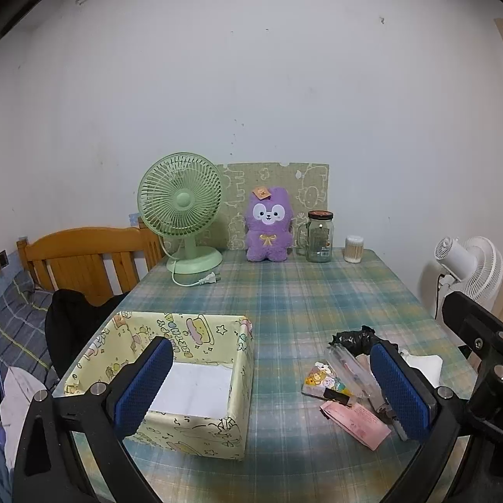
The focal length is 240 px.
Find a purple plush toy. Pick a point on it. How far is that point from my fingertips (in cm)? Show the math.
Where the fingertips would meet: at (270, 332), depth ~ 13.1 cm
Purple plush toy: at (267, 226), depth ~ 65.2 cm
Ahead = object depth - fingertip depth = 65.2 - 13.1 = 52.1 cm
Right of the fingertips ~ -0.7 cm
Down from the fingertips ~ -15.5 cm
Distance = sqrt(ahead**2 + right**2 + down**2) = sqrt(52.1**2 + (-0.7)**2 + (-15.5)**2) = 54.4 cm
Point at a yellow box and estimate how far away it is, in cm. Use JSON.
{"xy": [242, 372], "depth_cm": 21.9}
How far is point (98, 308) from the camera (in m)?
0.81
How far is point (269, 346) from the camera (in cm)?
37.8
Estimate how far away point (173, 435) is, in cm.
17.7
